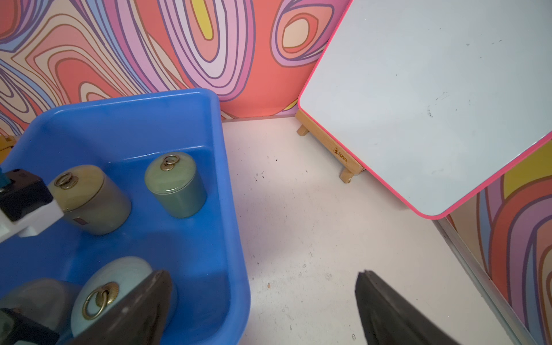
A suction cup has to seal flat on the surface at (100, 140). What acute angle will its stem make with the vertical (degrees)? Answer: 85
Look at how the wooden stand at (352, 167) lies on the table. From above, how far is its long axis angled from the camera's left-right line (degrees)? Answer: 57
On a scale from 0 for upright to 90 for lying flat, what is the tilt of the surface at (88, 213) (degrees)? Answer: 0
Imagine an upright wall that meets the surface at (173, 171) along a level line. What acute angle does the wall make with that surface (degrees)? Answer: 74
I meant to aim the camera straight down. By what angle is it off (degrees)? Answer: 39
